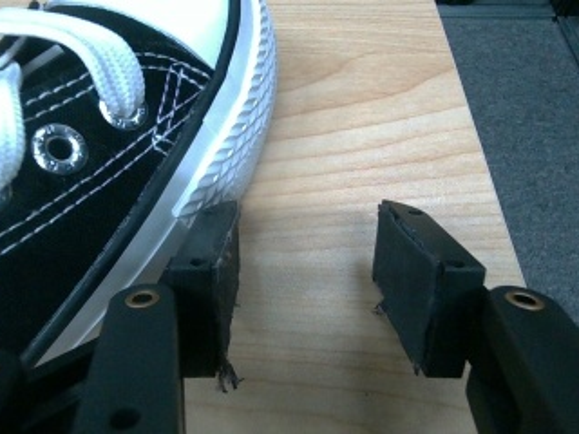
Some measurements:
Relative to the camera, is the surface at <426, 263> nearer than the surface at <313, 188>?
Yes
Length of the straight line joining the surface at <198, 94> and the surface at <426, 263> (cm)?
Roughly 7.1 cm
the surface at <198, 94> or the surface at <138, 322> nearer to camera
The surface at <138, 322>
Estimate the distance that separates the surface at <136, 302> and the surface at <313, 188>. Answer in cm.
Roughly 7.5 cm
From this vantage point, how far off is the surface at <491, 292> (cm)?
Roughly 7.0 cm
